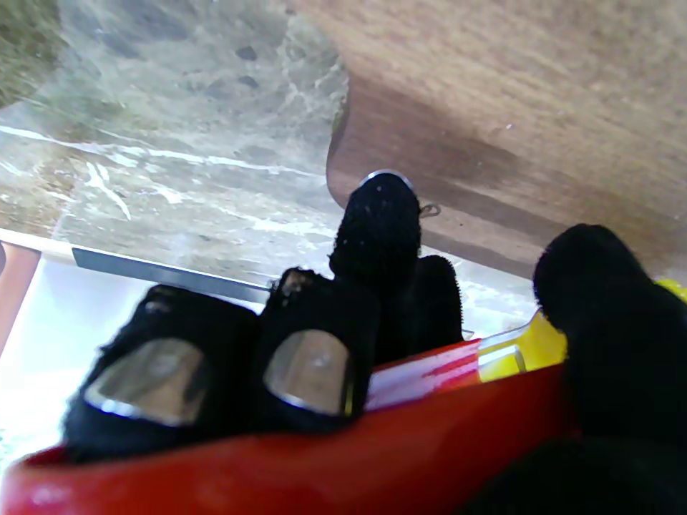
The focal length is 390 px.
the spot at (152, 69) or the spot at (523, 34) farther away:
the spot at (152, 69)
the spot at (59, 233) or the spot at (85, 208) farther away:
the spot at (59, 233)
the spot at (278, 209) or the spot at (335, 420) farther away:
the spot at (278, 209)
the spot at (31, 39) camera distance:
125 millimeters
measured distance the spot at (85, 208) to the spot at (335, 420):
264 millimeters
